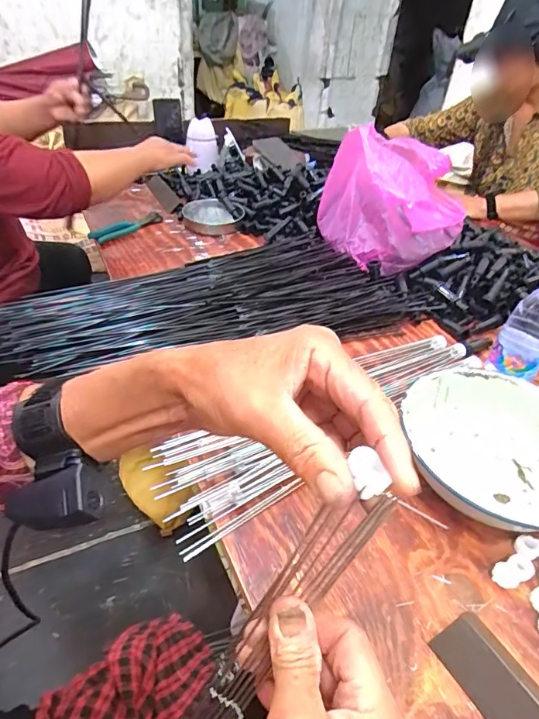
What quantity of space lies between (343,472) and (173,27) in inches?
94.82

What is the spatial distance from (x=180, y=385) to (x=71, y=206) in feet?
2.171

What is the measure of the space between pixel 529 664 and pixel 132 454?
1.057 meters

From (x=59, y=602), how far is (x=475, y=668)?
1.003m

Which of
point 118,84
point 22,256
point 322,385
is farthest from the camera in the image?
point 118,84

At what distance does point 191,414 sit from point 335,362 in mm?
95

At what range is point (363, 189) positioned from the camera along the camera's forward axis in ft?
2.508

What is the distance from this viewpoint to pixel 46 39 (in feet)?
6.075

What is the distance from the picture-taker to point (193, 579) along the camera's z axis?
3.672ft

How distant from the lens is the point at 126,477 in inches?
50.17

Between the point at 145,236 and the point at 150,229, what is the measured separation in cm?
2.0

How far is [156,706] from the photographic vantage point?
1.450 ft

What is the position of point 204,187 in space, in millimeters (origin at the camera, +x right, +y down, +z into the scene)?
(-147, -389, 1022)

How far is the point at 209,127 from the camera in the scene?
1115 millimetres

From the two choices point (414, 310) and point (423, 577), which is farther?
point (414, 310)

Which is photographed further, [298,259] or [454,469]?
[298,259]

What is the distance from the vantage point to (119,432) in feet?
0.956

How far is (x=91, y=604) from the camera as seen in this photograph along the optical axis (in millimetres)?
1057

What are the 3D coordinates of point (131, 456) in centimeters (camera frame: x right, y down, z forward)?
(-38.5, 27.1, 125.4)

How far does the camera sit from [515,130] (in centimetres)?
115.0

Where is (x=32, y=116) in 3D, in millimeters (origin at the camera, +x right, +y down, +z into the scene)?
(-473, -484, 897)

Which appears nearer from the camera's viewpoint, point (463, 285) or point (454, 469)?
point (454, 469)

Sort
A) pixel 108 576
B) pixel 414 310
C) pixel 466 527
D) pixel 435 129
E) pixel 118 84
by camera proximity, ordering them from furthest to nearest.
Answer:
pixel 118 84, pixel 435 129, pixel 108 576, pixel 414 310, pixel 466 527
